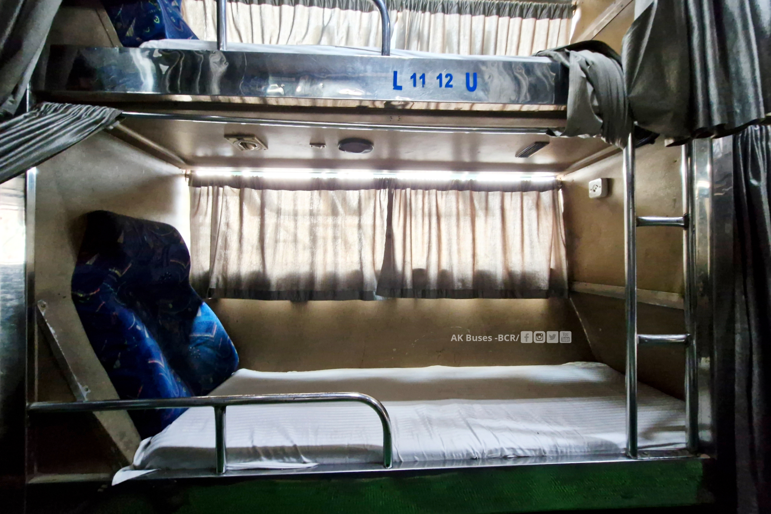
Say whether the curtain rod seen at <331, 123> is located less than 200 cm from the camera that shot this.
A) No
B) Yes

B

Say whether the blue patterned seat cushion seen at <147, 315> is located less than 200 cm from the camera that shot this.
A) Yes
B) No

A

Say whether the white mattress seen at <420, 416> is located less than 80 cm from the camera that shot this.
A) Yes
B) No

B

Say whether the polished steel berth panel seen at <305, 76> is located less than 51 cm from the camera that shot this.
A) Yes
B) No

B

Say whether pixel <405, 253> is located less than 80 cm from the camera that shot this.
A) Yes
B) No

B

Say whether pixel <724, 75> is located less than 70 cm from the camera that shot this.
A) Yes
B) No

B

